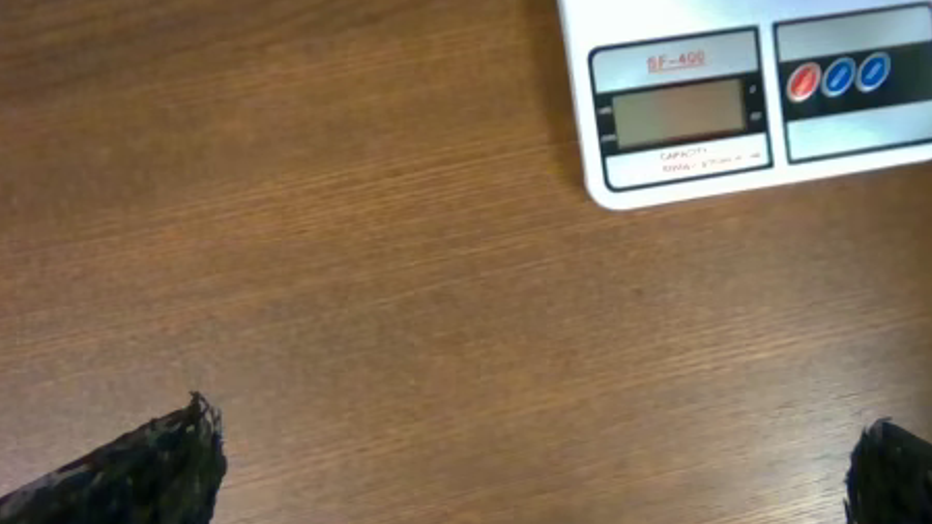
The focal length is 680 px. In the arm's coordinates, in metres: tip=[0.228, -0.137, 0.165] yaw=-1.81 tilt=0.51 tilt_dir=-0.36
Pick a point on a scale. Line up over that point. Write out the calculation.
Scale: at (756, 25)
Going straight down, the gripper lands at: (515, 323)
Error right in the picture ≈ 0.092 m
Error up in the picture ≈ 0.117 m
Picture right, in the arm's axes = (cos(yaw), sin(yaw)) = (cos(-1.81), sin(-1.81)) = (-0.237, -0.972)
Picture up, in the arm's axes = (-sin(yaw), cos(yaw)) = (0.972, -0.237)
Move = error right × picture right + error up × picture up = 0.092 × (-0.237, -0.972) + 0.117 × (0.972, -0.237) = (0.092, -0.117) m
New position = tip + move = (0.228, -0.137) + (0.092, -0.117) = (0.320, -0.254) m
Length of the move = √(0.092² + (-0.117)²) = 0.149 m
Lined up before the move (within 0.02 m)? 0.149 ≥ 0.02, so no
